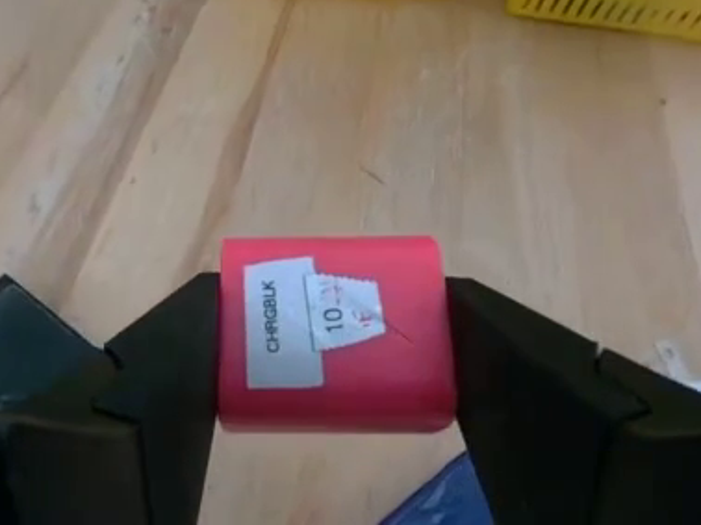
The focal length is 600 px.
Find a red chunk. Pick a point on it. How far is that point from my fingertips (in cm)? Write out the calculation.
Where the fingertips would meet: pixel (329, 296), depth ≈ 10.9 cm
Red chunk: pixel (332, 329), depth ≈ 9.3 cm
Ahead = object depth − fingertip depth = 9.3 − 10.9 = -1.6 cm
Right of the fingertips ≈ -0.1 cm
Down from the fingertips ≈ 0.2 cm
Distance = √(ahead² + right² + down²) = √((-1.6)² + (-0.1)² + 0.2²) = 1.6 cm
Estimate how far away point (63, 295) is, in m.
0.22
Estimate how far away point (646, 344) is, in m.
0.21
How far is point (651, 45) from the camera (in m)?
0.31
